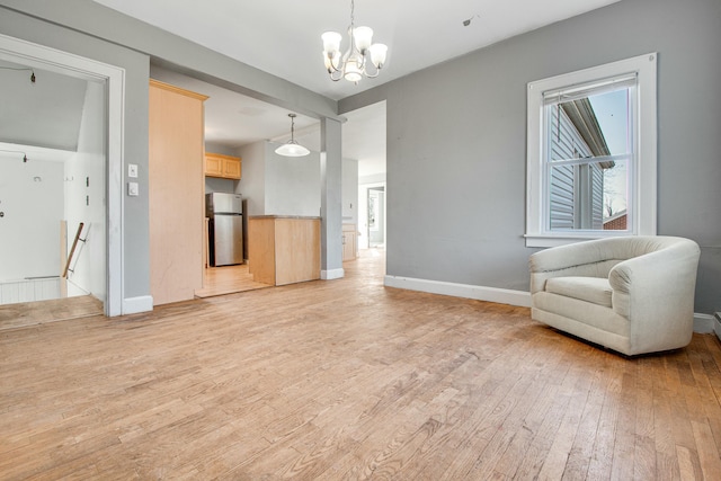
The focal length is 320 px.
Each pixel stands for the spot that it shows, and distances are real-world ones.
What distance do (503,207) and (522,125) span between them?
86cm

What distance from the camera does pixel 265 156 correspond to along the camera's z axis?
680 cm

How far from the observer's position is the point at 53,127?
5.01m

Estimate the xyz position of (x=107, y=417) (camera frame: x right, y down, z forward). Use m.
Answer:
(-1.08, 0.76, 1.35)

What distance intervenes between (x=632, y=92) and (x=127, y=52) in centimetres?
461

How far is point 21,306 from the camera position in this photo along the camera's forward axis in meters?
3.12

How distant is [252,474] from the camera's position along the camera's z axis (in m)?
1.03

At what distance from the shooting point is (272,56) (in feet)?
12.2

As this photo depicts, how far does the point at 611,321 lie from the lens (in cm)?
202

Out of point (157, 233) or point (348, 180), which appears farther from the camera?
point (348, 180)

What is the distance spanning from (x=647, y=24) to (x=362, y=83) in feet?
9.94

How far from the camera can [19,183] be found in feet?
20.3

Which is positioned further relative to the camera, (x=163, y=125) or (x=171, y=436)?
(x=163, y=125)

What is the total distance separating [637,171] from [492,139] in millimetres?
1312

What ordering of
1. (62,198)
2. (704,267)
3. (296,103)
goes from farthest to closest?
(62,198), (296,103), (704,267)

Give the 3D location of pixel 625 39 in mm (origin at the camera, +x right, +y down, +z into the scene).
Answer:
(2306, -1743, 2744)

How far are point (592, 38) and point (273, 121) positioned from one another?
4.61 metres

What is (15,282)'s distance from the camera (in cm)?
631

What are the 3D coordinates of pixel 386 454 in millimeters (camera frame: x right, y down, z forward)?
(94, 759, 1119)

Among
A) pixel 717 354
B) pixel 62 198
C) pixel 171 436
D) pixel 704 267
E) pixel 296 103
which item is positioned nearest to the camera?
pixel 171 436

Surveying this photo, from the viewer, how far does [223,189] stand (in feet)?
24.3

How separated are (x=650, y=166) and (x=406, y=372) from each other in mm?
2672

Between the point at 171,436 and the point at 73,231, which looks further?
the point at 73,231
